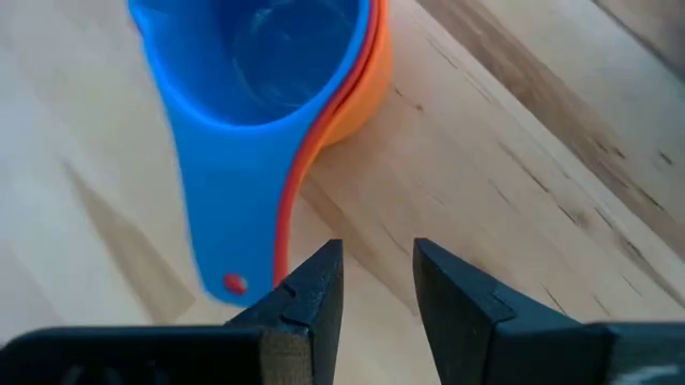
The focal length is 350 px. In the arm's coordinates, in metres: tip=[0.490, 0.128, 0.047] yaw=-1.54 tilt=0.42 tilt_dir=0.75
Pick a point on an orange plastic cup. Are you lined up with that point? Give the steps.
Orange plastic cup: at (358, 91)
Spot straight below the gripper: (404, 229)
Gap right in the image ≈ -0.006 m
Gap up in the image ≈ 0.049 m
Image right, in the arm's axes = (cos(yaw), sin(yaw)) = (cos(-1.54), sin(-1.54)) = (0.031, -1.000)
Image up, in the arm's axes = (-sin(yaw), cos(yaw)) = (1.000, 0.031)
Move = gap right × image right + gap up × image up = -0.006 × (0.031, -1.000) + 0.049 × (1.000, 0.031) = (0.049, 0.008) m
New position = tip + move = (0.490, 0.128) + (0.049, 0.008) = (0.539, 0.136) m
Length of the move = √(0.049² + 0.008²) = 0.050 m
Lined up (within 0.02 m)? 0.050 ≥ 0.02, so no
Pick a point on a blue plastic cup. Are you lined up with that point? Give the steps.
Blue plastic cup: at (257, 96)
Spot straight below the gripper: (404, 229)
Gap right in the image ≈ -0.060 m
Gap up in the image ≈ 0.059 m
Image right, in the arm's axes = (cos(yaw), sin(yaw)) = (cos(-1.54), sin(-1.54)) = (0.031, -1.000)
Image up, in the arm's axes = (-sin(yaw), cos(yaw)) = (1.000, 0.031)
Move = gap right × image right + gap up × image up = -0.060 × (0.031, -1.000) + 0.059 × (1.000, 0.031) = (0.057, 0.062) m
New position = tip + move = (0.490, 0.128) + (0.057, 0.062) = (0.547, 0.190) m
Length of the move = √(0.057² + 0.062²) = 0.084 m
Lined up (within 0.02 m)? 0.084 ≥ 0.02, so no
